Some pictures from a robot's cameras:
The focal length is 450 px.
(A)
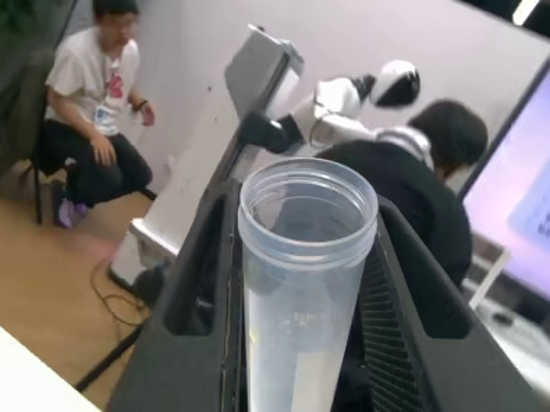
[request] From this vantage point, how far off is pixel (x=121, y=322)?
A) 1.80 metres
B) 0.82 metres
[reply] A
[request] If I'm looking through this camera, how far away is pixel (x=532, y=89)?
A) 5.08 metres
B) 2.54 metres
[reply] B
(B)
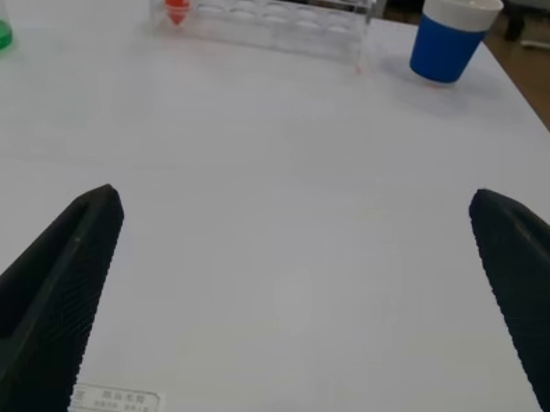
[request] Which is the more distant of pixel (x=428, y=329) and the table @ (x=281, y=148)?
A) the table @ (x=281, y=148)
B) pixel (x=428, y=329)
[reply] A
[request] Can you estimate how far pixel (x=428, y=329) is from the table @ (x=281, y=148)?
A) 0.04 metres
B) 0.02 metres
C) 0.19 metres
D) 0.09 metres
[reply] C
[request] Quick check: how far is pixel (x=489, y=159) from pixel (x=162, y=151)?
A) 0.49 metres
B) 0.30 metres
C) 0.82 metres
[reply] B
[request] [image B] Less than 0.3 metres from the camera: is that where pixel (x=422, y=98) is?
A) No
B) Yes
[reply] A
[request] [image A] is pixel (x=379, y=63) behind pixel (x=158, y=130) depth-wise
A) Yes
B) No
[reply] B
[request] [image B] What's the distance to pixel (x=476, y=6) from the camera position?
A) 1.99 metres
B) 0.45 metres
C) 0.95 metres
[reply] B
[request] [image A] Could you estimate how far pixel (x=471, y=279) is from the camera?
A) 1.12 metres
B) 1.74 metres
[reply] B
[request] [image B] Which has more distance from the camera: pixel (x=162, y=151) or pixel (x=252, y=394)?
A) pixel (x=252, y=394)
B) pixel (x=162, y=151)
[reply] B
